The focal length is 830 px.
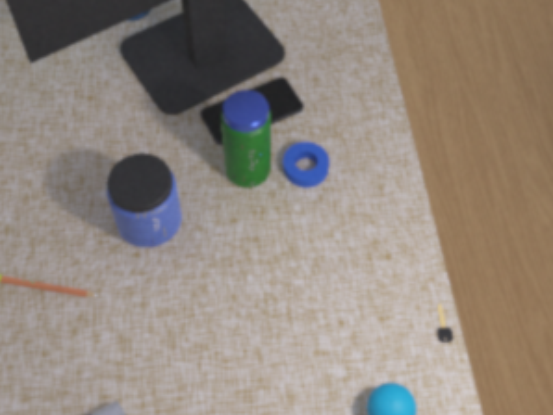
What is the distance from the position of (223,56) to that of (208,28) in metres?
0.079

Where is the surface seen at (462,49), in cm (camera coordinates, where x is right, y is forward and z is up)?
(54.6, 240.8, 46.5)

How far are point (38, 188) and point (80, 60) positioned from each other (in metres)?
0.232

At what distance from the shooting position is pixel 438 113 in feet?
7.524

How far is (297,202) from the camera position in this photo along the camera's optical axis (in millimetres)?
1144

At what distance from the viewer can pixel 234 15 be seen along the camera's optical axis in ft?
4.257

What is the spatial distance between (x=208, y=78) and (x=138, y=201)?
0.293 meters

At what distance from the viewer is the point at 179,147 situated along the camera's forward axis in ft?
3.894

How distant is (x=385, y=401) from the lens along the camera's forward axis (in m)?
0.958

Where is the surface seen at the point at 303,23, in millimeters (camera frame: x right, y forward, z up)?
(43, 1304, 295)

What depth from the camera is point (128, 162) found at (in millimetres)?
1047

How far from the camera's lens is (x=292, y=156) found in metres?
1.158

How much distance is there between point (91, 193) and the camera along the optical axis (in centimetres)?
114.9
